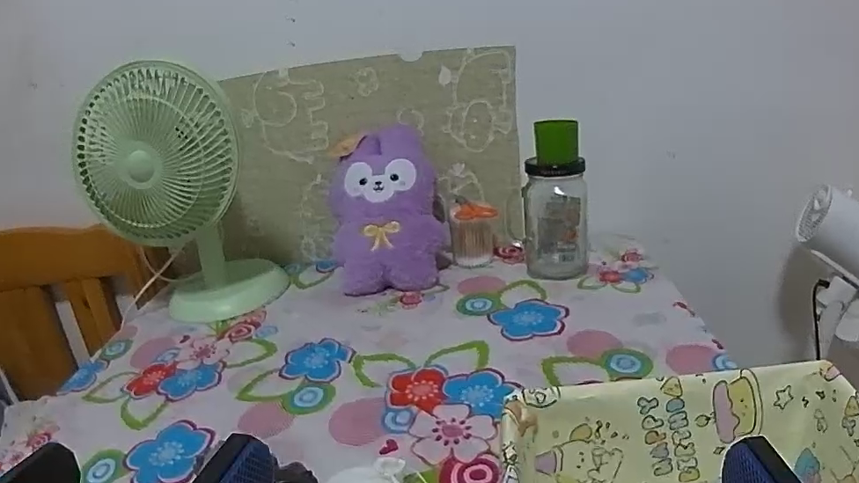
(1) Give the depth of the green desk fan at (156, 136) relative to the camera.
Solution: 473 mm
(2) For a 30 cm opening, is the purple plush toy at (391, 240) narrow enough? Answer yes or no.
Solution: yes
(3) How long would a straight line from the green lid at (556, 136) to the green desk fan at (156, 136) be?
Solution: 444 mm
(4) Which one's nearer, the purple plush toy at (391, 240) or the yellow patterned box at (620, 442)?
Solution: the yellow patterned box
